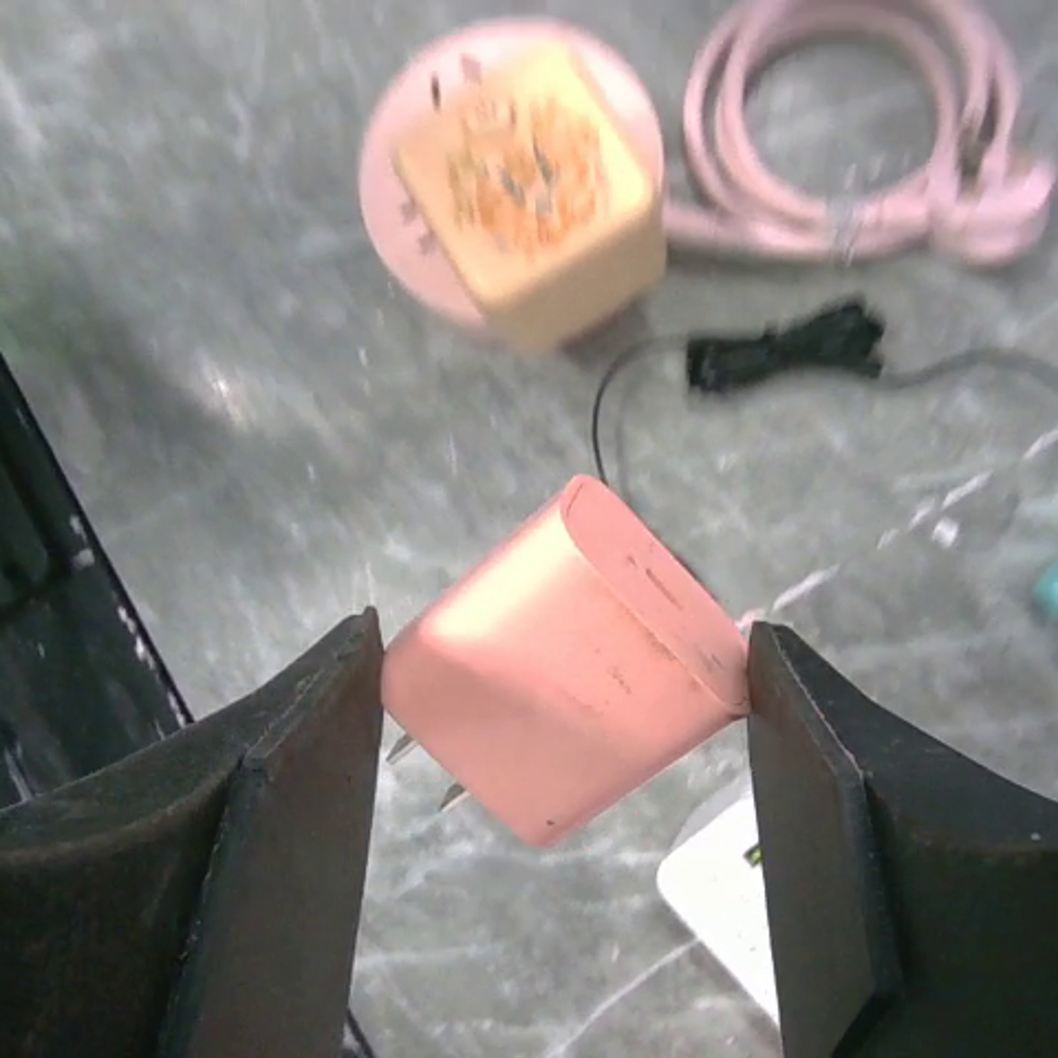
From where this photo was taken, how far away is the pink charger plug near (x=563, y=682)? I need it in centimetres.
13.5 cm
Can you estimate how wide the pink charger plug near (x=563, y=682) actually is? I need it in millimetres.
46 mm
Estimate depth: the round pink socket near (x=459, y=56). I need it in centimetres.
31.3 cm
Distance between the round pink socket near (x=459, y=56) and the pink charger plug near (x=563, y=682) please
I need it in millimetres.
255 mm
